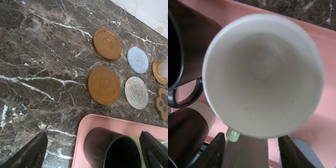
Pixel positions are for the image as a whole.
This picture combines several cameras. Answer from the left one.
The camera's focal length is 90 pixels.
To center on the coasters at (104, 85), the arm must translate right.
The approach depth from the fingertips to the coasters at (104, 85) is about 18.5 cm.
